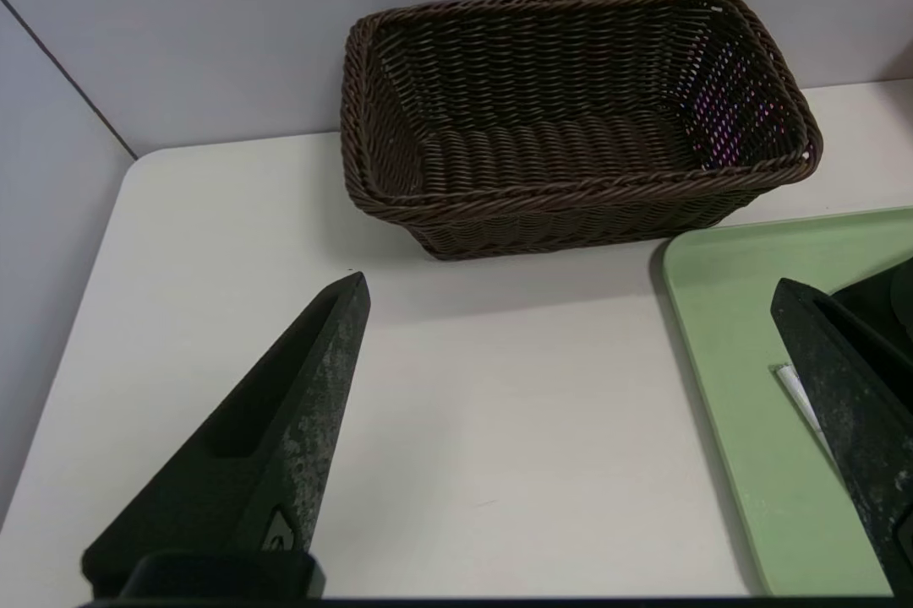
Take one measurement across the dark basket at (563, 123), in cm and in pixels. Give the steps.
True span ≈ 29.9 cm
Edge pixels: (341, 140), (804, 100)
Span in pixels = √((804 - 341)² + (140 - 100)²) = 465 px
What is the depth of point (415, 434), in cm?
34.4
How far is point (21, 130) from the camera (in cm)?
37.1
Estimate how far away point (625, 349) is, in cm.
37.5
